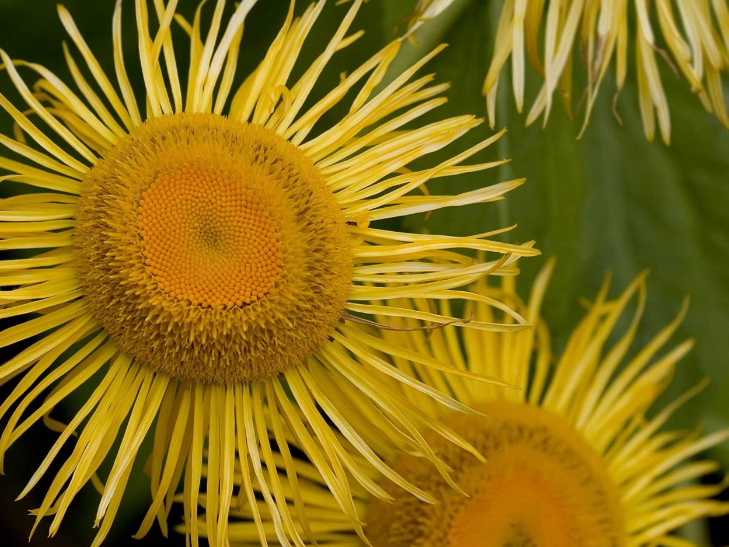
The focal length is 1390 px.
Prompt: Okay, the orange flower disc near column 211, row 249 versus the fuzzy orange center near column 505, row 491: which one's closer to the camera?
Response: The orange flower disc sits closer.

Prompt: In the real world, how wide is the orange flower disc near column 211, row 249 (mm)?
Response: Something like 35 mm.

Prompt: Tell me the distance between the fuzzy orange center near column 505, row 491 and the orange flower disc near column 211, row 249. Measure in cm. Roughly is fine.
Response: About 6 cm.

